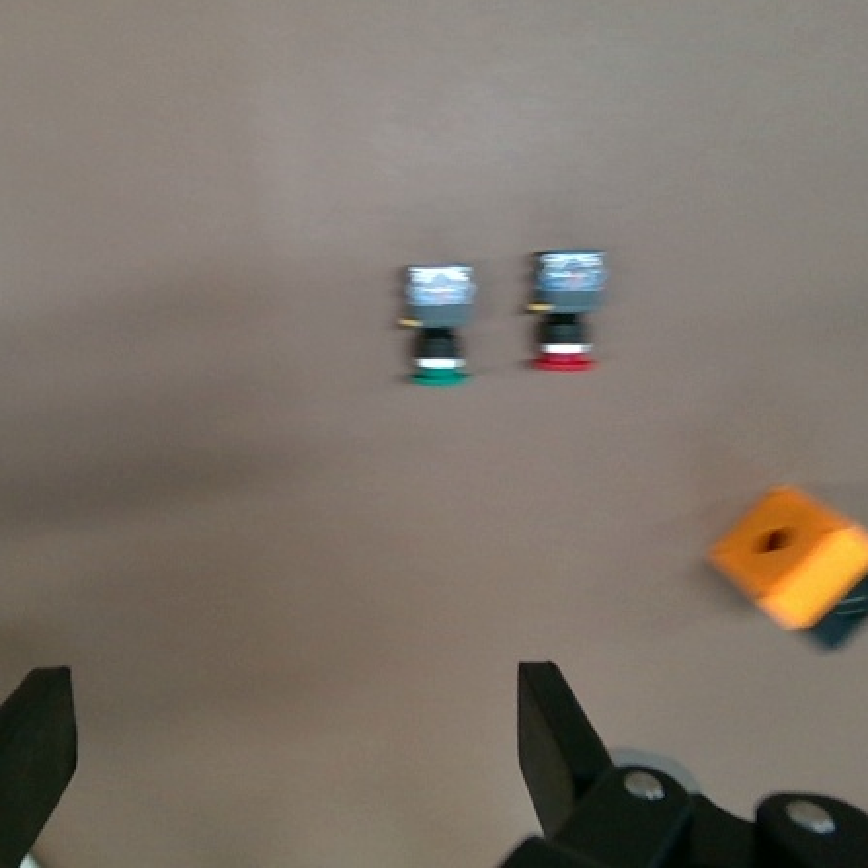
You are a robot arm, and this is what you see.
Q: If the gripper moves 200 mm in the direction it points, is it still short of the orange block at <796, 556>, or not? (yes/no)
A: Yes.
Q: In the left-right direction, how far is the orange block at <796, 556> from the fingers? In millimetres, please.
A: 307 right
